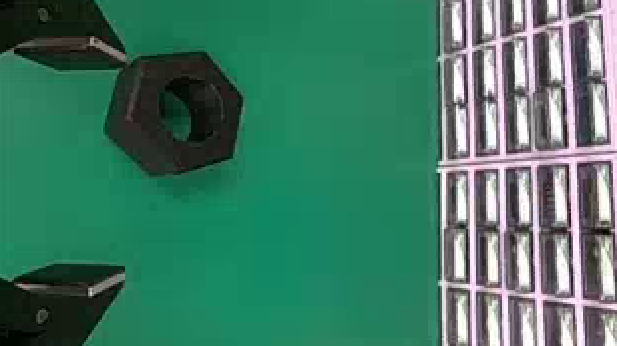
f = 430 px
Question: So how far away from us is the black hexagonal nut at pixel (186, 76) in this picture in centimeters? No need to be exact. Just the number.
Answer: 31

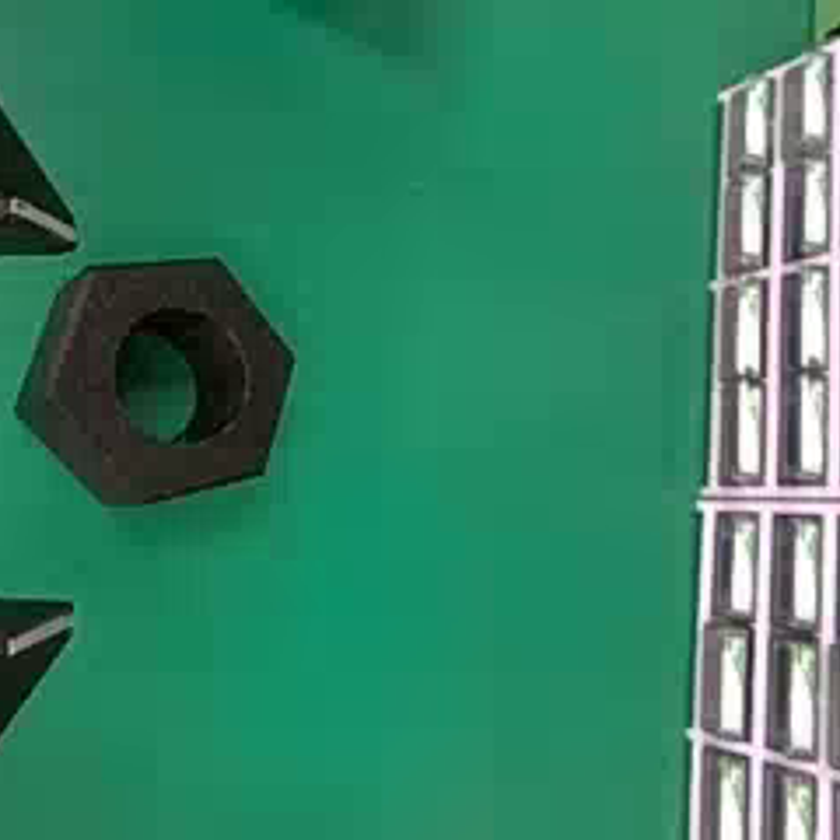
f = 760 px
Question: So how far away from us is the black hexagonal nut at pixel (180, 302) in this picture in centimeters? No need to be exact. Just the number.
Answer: 27

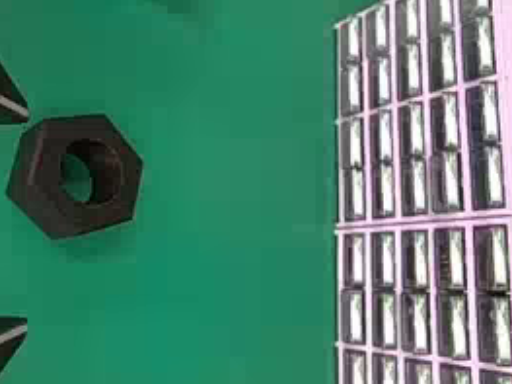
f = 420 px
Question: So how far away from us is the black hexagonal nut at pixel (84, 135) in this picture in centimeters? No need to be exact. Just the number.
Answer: 31

